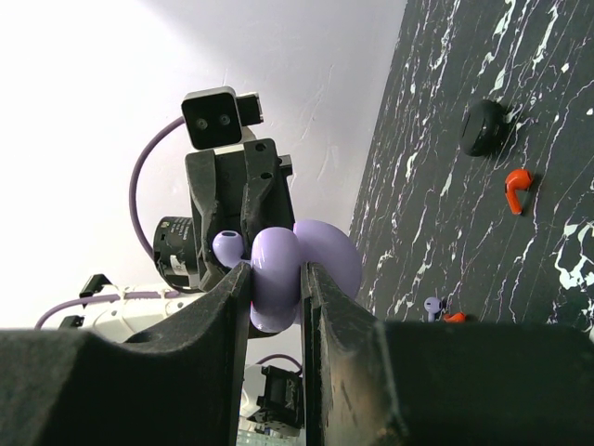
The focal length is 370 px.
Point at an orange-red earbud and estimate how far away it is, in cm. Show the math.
Position in the image: (518, 180)
Endpoints: (510, 205), (522, 169)
Span in the image = sqrt((522 - 510)**2 + (205 - 169)**2) = 38 px
Actual span ~ 2.7 cm
Distance from the camera = focal length * actual span / span in the image = 370 * 2.7 / 38 = 26.3 cm
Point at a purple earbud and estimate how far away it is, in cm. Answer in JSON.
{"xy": [432, 302], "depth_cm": 35.4}
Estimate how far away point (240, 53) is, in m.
0.722
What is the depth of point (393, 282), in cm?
48.3
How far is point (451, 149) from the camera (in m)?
0.396
